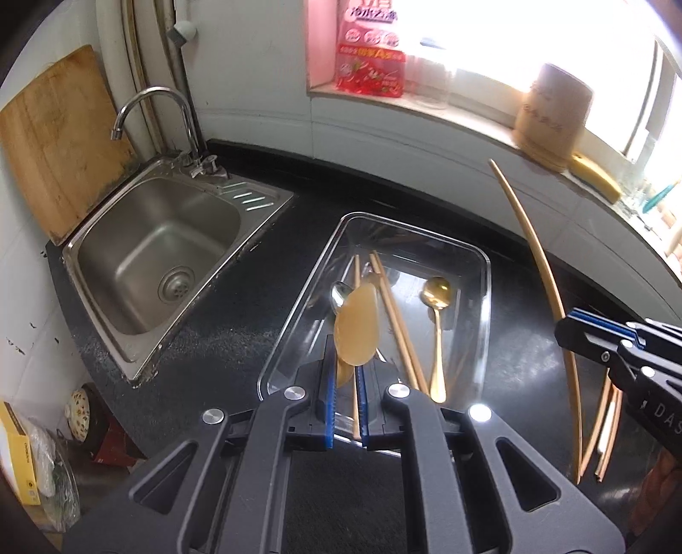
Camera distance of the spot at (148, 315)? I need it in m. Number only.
0.484
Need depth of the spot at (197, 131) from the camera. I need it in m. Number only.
0.518
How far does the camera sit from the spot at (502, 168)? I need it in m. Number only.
0.292
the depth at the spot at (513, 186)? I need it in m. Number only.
0.301
